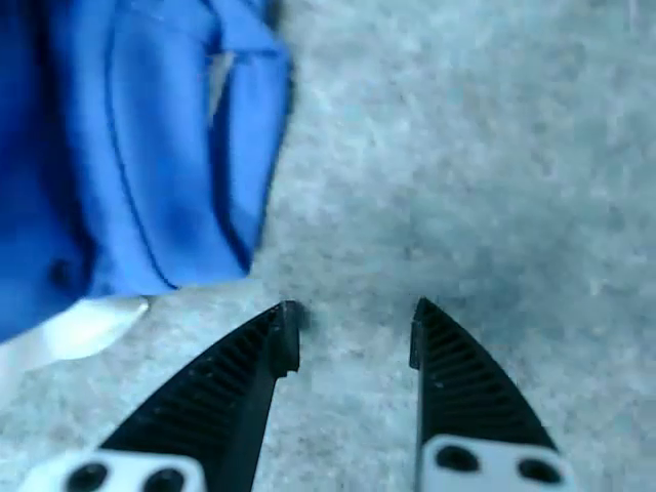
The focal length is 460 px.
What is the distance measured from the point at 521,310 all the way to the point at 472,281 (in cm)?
1.6

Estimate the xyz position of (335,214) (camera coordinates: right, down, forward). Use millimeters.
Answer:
(5, -6, 114)

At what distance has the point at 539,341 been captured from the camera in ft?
0.410

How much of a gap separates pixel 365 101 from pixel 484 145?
0.097 ft

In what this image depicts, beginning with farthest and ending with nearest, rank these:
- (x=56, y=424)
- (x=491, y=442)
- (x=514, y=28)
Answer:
(x=56, y=424) > (x=514, y=28) > (x=491, y=442)

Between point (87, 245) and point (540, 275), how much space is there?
0.345 ft

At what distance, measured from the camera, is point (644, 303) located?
12.1cm

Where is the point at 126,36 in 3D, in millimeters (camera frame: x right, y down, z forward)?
(-34, -37, 85)

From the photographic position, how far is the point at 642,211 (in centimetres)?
11.4

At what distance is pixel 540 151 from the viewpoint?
0.109 meters

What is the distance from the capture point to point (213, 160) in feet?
0.328

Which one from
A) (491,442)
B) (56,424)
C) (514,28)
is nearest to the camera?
(491,442)

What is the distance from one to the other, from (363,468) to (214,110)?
0.356 ft

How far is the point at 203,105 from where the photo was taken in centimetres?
9.3

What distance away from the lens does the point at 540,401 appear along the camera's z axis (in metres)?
0.131

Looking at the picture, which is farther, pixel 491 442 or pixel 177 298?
pixel 177 298

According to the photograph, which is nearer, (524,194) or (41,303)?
(41,303)

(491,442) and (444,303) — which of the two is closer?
(491,442)

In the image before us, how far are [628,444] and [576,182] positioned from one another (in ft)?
0.274

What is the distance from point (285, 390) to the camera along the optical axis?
5.08 inches

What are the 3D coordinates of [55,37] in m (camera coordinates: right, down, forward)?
(-0.046, -0.036, 0.083)

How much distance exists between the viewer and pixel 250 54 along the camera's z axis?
3.79 inches

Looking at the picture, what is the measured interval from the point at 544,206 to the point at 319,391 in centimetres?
7.6
